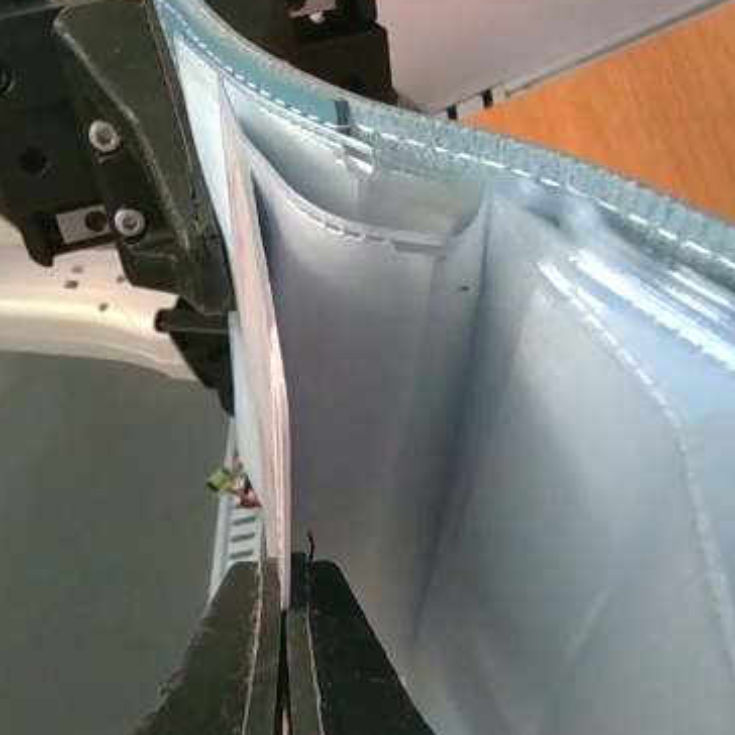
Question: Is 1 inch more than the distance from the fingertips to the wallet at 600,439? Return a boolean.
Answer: False

